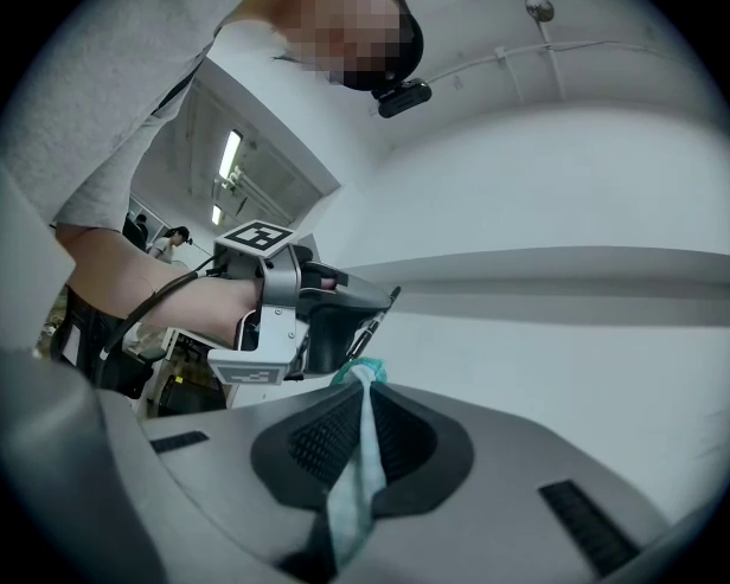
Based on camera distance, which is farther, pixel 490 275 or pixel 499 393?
pixel 490 275

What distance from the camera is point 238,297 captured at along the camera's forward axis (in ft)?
0.477

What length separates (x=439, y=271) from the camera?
65.0 centimetres

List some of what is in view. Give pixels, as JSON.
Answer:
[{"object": "teal pouch", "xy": [359, 466]}]

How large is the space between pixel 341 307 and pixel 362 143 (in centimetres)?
181.7

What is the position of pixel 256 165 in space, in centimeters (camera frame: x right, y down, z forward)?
(-187.7, -219.1, 246.2)

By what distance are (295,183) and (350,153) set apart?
1.694 meters

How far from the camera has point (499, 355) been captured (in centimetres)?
43.9

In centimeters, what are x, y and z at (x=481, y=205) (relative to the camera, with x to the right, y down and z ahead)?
(43.5, -32.5, 56.3)

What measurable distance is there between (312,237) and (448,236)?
28.32 inches

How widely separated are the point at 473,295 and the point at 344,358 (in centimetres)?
57.0

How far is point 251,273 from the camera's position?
0.521 ft

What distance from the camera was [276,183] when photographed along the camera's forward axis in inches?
110.20

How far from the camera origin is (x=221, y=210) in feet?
11.131

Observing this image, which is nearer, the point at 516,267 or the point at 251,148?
the point at 516,267

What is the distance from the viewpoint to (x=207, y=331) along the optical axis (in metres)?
0.132

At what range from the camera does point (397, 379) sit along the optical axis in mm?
598

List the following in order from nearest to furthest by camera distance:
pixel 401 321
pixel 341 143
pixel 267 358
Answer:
pixel 267 358, pixel 401 321, pixel 341 143
